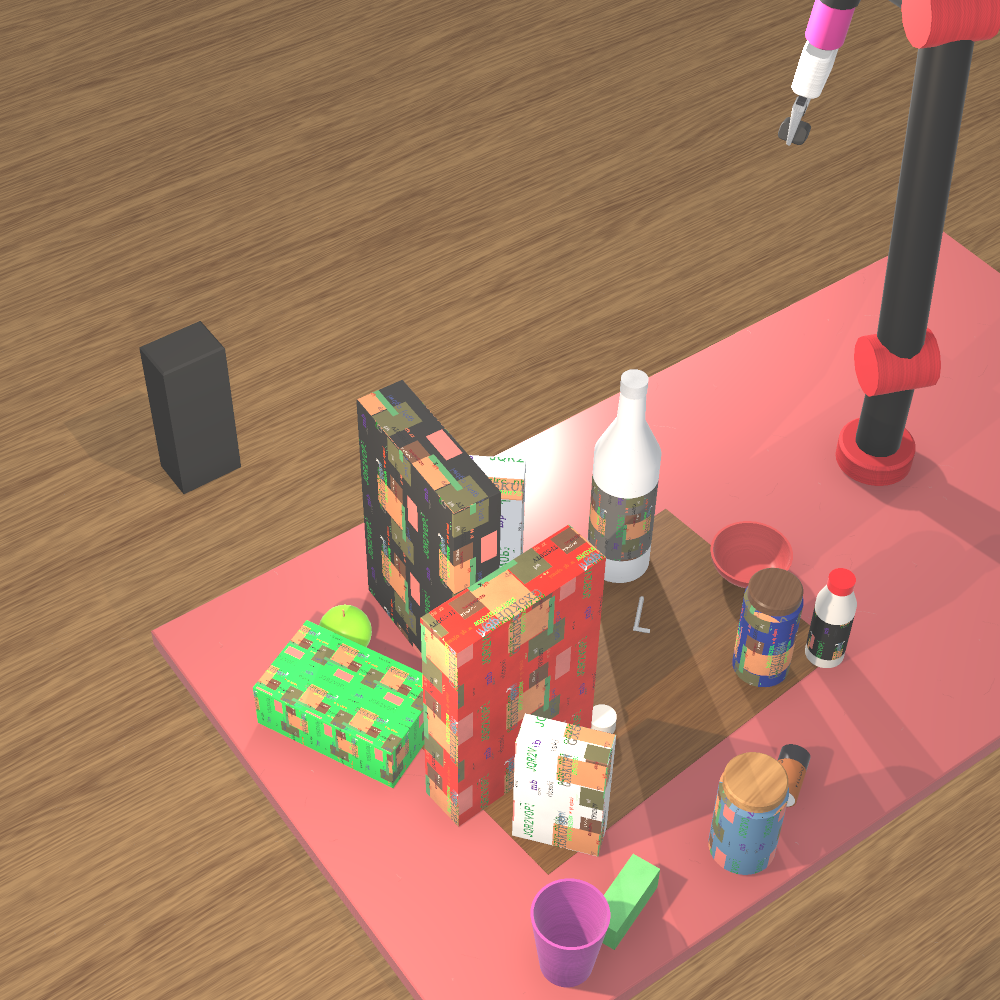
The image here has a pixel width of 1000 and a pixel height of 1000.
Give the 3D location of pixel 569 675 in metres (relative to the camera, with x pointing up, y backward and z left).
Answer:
(-0.183, -1.882, -0.072)

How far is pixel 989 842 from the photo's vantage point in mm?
2939

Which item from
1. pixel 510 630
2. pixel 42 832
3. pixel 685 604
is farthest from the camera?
pixel 42 832

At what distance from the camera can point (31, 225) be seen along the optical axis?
3955 millimetres

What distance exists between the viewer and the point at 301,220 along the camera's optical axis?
397.9 centimetres

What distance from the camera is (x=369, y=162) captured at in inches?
162.23

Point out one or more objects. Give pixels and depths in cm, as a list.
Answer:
- jar [748, 813]: 180.4 cm
- cup [569, 925]: 181.7 cm

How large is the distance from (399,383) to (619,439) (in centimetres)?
25.8

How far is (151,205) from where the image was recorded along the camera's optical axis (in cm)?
400.7

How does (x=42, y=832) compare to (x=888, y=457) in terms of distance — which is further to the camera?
(x=42, y=832)

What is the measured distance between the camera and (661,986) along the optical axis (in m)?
2.760

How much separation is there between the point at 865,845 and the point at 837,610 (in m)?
1.056

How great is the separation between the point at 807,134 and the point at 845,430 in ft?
1.297

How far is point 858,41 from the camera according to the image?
14.673ft

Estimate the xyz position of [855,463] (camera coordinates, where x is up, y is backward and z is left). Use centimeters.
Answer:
(4.5, -224.7, -44.3)

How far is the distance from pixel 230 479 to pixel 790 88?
5.821 feet

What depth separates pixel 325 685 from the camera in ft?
6.436

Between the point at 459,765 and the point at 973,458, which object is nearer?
the point at 459,765
